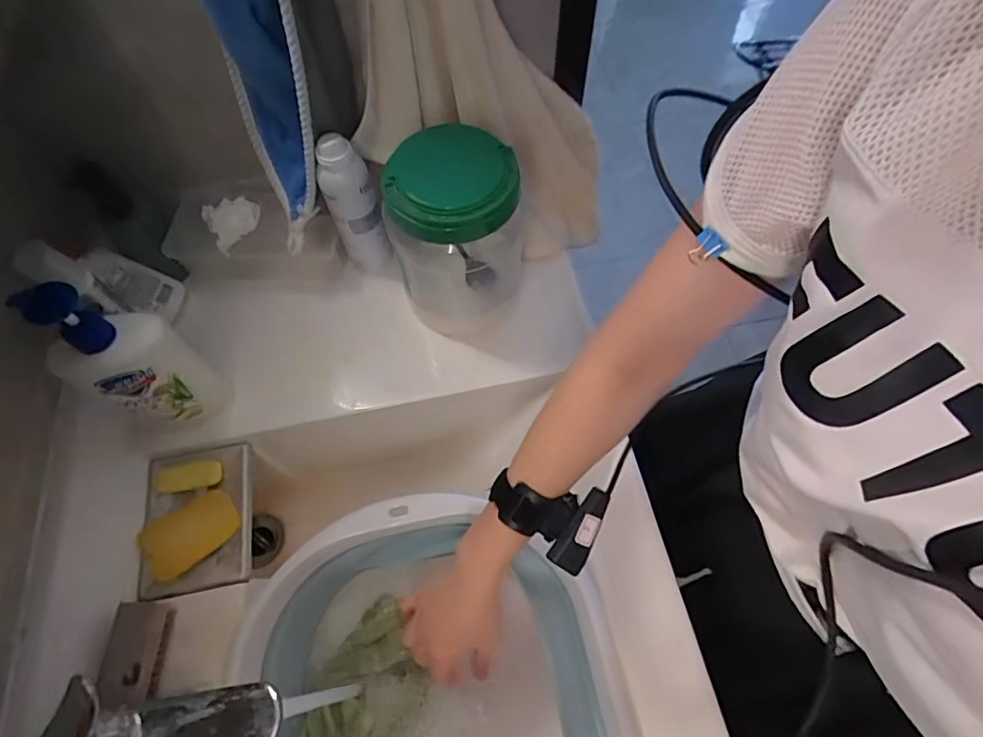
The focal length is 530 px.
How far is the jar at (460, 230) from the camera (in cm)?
51.4
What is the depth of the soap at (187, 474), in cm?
53.1
